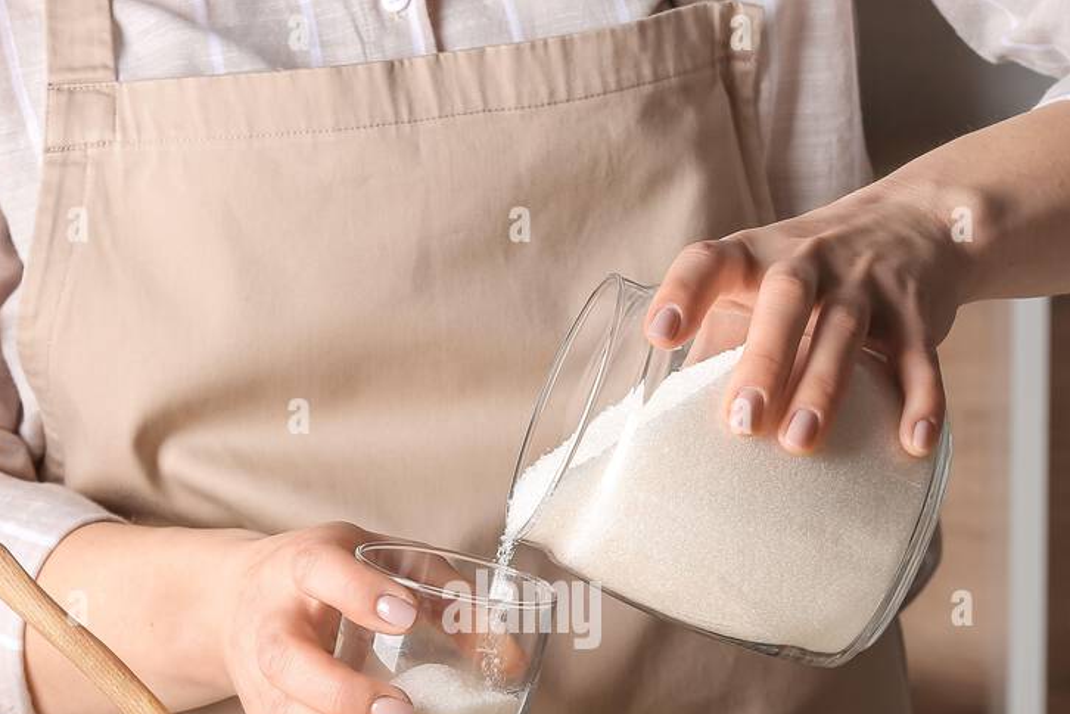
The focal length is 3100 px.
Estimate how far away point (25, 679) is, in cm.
131.6
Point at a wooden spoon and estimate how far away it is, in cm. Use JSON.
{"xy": [133, 702], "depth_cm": 114.2}
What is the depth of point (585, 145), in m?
1.330
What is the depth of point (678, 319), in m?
1.006
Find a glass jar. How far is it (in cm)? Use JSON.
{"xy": [721, 494], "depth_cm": 102.3}
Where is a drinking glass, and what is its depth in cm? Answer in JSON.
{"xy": [447, 688], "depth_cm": 106.7}
